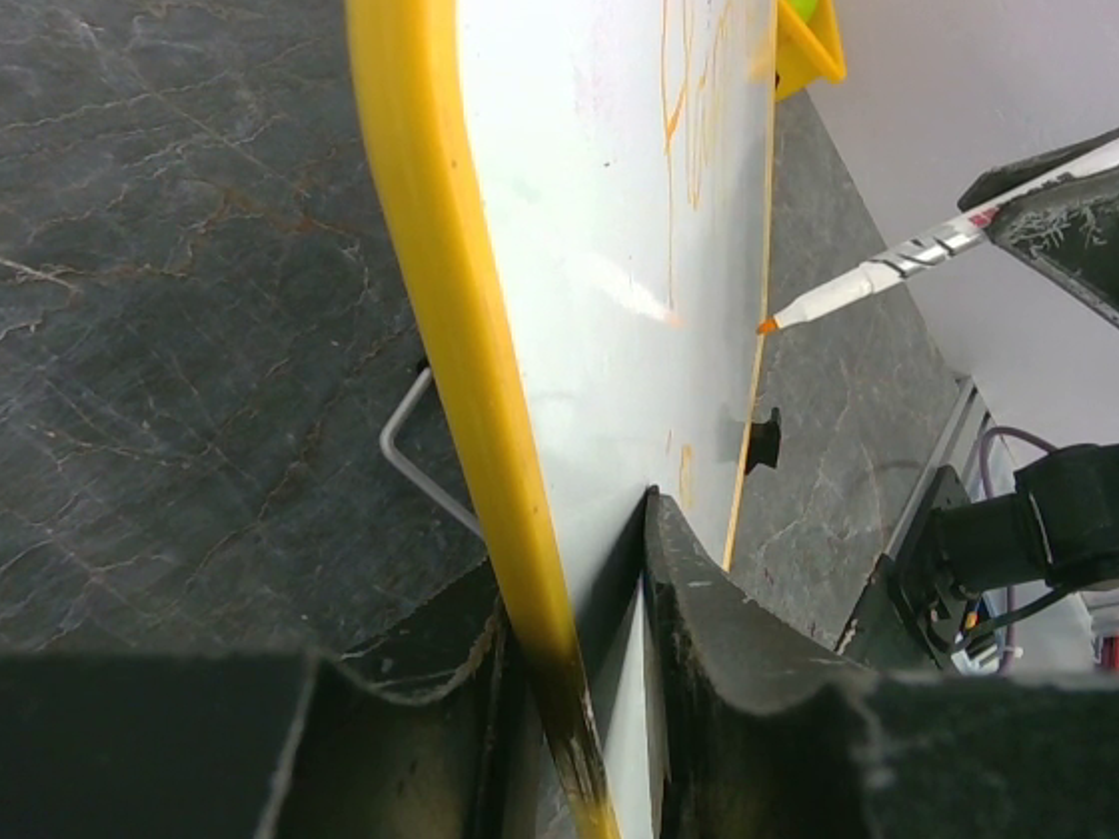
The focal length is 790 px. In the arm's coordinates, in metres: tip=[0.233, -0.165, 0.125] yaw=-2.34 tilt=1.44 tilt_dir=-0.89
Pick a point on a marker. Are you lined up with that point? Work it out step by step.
Marker: at (856, 282)
Going straight down, the gripper lands at: (591, 515)
Offset right in the image ≈ 0.084 m
Offset up in the image ≈ 0.090 m
Image right, in the arm's axes = (cos(yaw), sin(yaw)) = (cos(-2.34), sin(-2.34)) = (-0.696, -0.718)
Image up, in the arm's axes = (-sin(yaw), cos(yaw)) = (0.718, -0.696)
Move = offset right × image right + offset up × image up = 0.084 × (-0.696, -0.718) + 0.090 × (0.718, -0.696) = (0.006, -0.123) m
Target = tip + move = (0.233, -0.165) + (0.006, -0.123) = (0.239, -0.288) m
Length of the move = √(0.006² + (-0.123)²) = 0.123 m
Lined up (within 0.02 m)? 0.123 ≥ 0.02, so no
